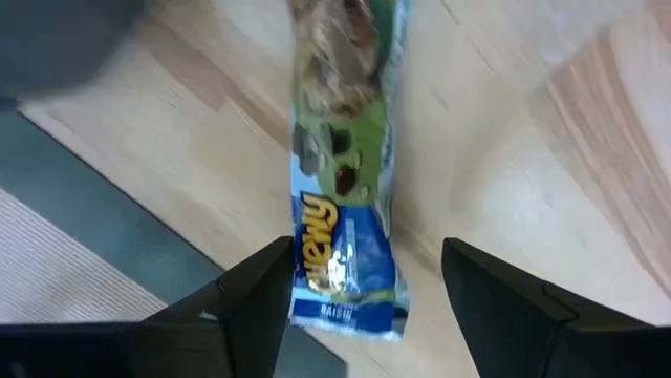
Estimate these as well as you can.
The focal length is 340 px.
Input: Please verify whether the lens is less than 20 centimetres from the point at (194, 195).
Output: Yep.
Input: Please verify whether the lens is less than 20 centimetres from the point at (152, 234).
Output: Yep.
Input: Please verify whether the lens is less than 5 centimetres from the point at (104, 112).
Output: Nope.
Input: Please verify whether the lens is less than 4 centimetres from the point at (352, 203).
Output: Nope.
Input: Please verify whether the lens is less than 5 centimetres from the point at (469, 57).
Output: Nope.
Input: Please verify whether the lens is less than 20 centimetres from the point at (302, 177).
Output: Yep.
